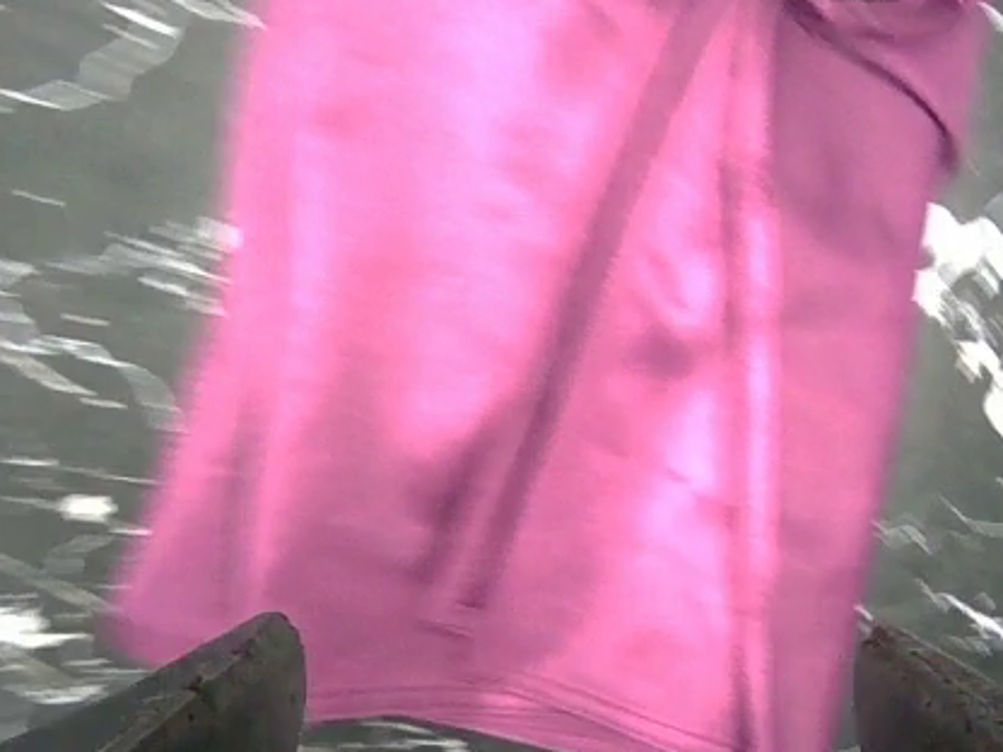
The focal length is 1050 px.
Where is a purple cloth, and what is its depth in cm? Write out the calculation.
Location: (599, 143)
Endpoints: (239, 245), (904, 397)
Apparent size = sqrt((904 - 239)^2 + (397 - 245)^2) = 682 px
True size: about 17.4 cm
Depth = focal length * true size / apparent size = 1050 * 17.4 / 682 = 26.8 cm
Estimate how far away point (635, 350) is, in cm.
26.7
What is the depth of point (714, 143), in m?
0.262
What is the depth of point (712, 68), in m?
0.260
